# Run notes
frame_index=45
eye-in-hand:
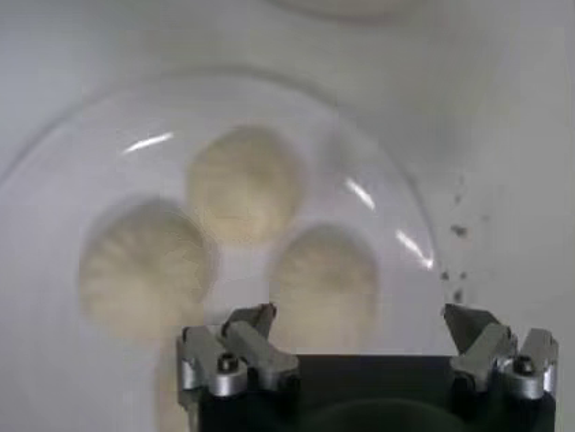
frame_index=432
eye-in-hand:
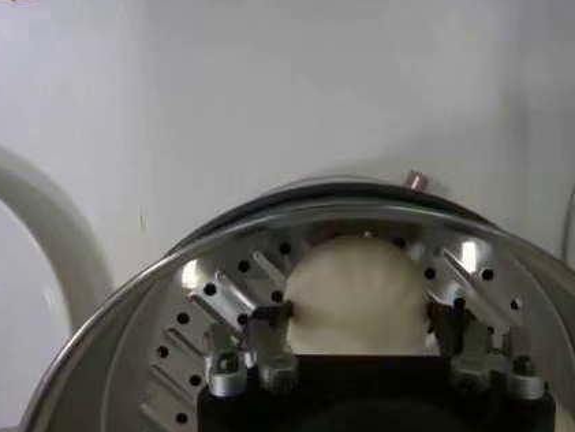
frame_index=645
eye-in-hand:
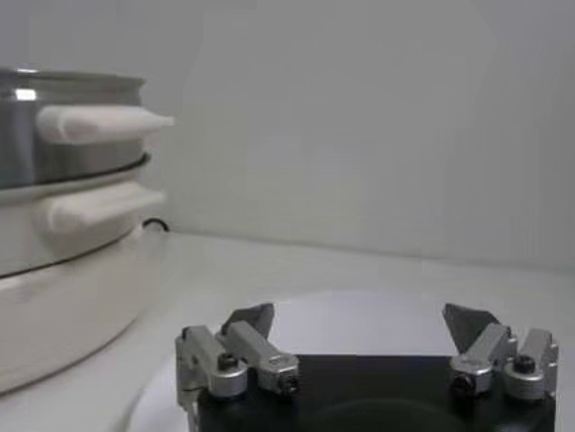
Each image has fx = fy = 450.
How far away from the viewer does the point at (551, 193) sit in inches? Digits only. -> 20.2
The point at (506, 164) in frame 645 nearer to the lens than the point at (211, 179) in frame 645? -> Yep
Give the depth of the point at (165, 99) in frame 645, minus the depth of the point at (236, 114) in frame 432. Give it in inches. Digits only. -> 11.2
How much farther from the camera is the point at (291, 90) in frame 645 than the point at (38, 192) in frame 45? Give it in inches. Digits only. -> 11.6
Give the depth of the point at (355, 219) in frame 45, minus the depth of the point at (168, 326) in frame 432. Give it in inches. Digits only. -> 3.1
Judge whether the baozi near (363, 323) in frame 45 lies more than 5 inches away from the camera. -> Yep
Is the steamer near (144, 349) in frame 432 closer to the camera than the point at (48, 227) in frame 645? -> Yep
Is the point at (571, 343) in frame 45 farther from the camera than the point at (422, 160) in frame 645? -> Nope
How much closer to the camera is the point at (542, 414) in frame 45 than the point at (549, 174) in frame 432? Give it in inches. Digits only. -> 9.3
